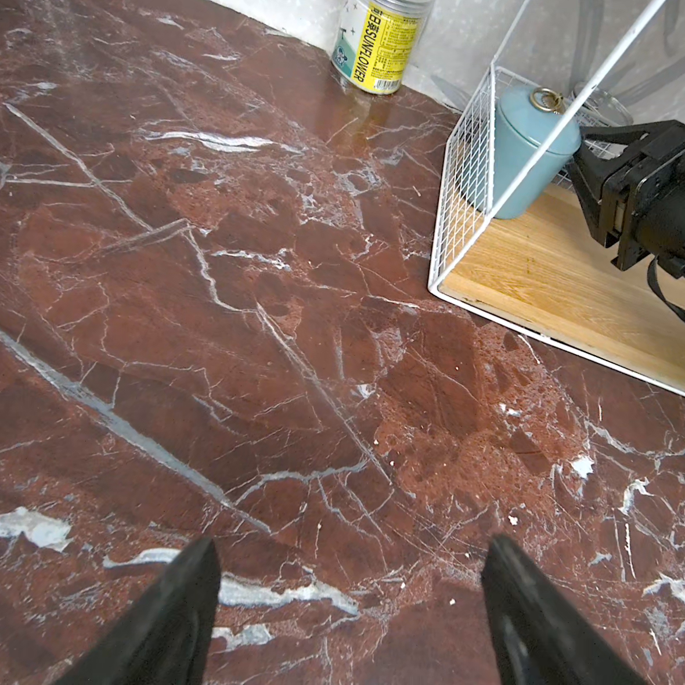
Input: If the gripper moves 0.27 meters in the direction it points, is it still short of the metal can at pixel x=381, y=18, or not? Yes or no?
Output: Yes
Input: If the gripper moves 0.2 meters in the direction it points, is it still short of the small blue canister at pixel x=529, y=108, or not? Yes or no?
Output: Yes
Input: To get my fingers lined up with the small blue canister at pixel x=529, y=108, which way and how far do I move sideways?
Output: Right 138 millimeters
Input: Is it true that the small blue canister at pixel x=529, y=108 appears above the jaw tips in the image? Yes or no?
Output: Yes
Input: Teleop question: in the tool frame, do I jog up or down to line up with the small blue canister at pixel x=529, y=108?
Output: Up
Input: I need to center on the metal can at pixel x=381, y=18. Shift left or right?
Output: Right
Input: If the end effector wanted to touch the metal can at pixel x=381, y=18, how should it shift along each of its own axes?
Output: Right 29 millimeters, up 170 millimeters, forward 387 millimeters
